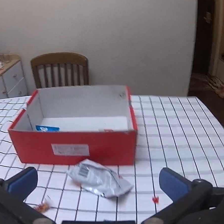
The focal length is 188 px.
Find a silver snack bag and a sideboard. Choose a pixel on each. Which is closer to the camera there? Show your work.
Silver snack bag: at (101, 179), depth ~ 37.0 cm
Sideboard: at (2, 79), depth ~ 101.9 cm
Compare the depths: 37.0 < 101.9
Closer: silver snack bag
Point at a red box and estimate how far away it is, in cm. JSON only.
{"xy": [76, 149], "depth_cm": 39.6}
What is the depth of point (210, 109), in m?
2.001
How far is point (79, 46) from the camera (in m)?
1.216
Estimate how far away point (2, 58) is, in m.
1.172
